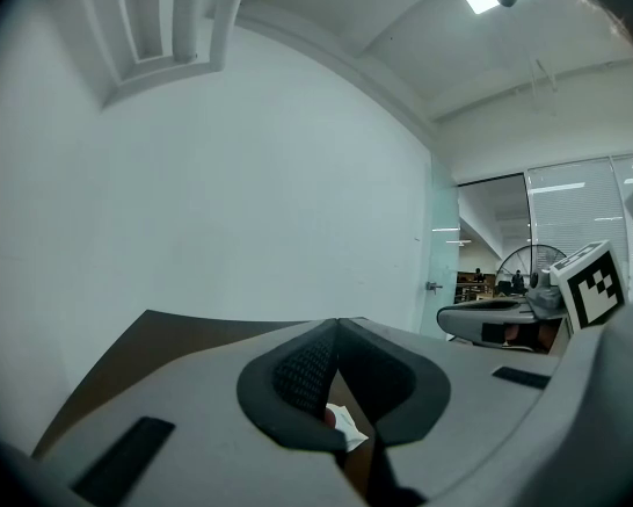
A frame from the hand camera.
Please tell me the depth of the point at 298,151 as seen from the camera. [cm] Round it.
90 cm

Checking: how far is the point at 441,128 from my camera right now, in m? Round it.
2.02 m

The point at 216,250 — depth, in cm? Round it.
76 cm

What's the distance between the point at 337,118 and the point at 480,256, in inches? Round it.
254 in

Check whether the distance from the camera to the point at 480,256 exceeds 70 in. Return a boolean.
True

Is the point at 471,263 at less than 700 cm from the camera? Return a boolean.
True

